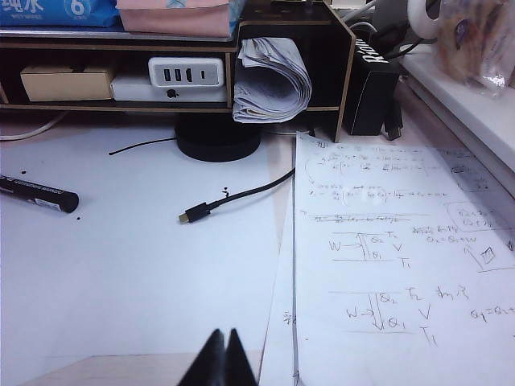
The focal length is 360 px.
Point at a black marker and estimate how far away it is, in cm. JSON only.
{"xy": [45, 196], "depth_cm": 31.6}
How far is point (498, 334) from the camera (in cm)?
23.2
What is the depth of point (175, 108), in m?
0.405
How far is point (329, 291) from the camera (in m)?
0.256
